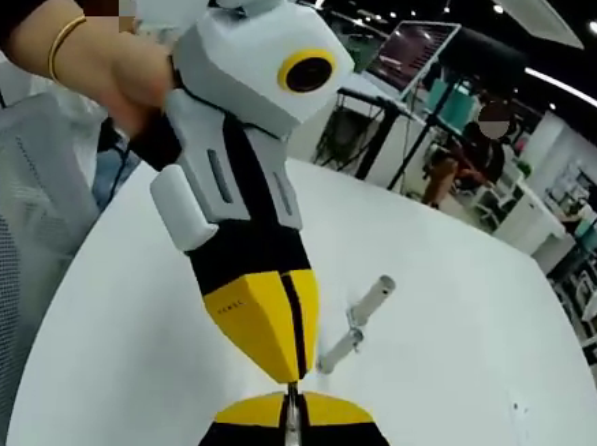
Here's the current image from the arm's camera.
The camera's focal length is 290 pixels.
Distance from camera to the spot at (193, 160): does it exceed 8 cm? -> yes
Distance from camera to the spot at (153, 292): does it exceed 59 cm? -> no
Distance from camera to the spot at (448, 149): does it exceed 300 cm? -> no
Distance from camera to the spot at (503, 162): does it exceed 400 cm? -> no
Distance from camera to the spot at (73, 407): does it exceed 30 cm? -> no
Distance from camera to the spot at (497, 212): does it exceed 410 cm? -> no
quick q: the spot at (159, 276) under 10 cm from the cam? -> no
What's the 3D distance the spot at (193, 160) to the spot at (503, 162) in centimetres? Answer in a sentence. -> The segment joining the spot at (193, 160) and the spot at (503, 162) has a length of 250.9 cm.
